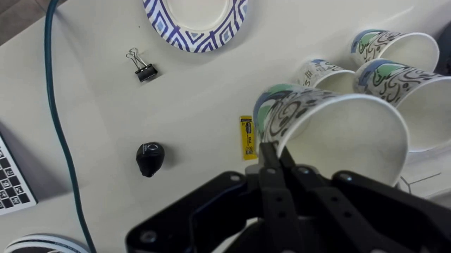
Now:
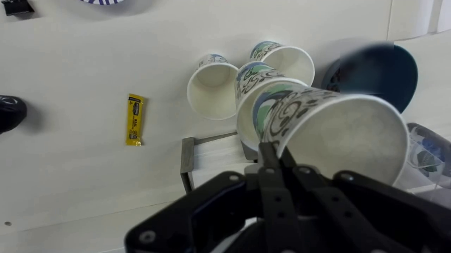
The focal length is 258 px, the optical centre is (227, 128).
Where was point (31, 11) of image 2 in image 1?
[156, 72]
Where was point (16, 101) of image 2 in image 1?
[156, 146]
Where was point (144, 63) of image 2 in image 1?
[249, 87]
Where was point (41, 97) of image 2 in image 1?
[172, 137]
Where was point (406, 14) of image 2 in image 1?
out of view
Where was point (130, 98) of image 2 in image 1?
[242, 120]
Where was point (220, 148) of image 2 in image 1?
hidden
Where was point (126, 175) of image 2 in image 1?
hidden
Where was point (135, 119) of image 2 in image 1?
[249, 137]
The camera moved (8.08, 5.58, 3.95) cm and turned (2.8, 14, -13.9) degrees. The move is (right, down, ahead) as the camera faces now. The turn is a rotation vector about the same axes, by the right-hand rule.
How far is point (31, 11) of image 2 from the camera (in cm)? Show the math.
In image 1: (156, 72)
Lens distortion: small
Corrected for the turn = (156, 72) rotated by (-2.8, -14, 13.9) degrees = (100, 56)
Parallax in x = 100 - 31 = 69 px
Pixels from centre = 100 - 227 = -127 px
Depth = (focal length * move right - pixels from centre * move ahead) / parallax = (258 * 8.08 - (-127) * 3.95) / 69 = (2084.64 - (-501.65)) / 69 = 2586.29 / 69 = 37.5 cm
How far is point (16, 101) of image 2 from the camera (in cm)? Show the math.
In image 1: (156, 146)
Lens distortion: small
Corrected for the turn = (156, 146) rotated by (-2.8, -14, 13.9) degrees = (78, 133)
Parallax in x = 78 - 16 = 62 px
Pixels from centre = 78 - 227 = -149 px
Depth = (focal length * move right - pixels from centre * move ahead) / parallax = (258 * 8.08 - (-149) * 3.95) / 62 = (2084.64 - (-588.55)) / 62 = 2673.19 / 62 = 43.1 cm
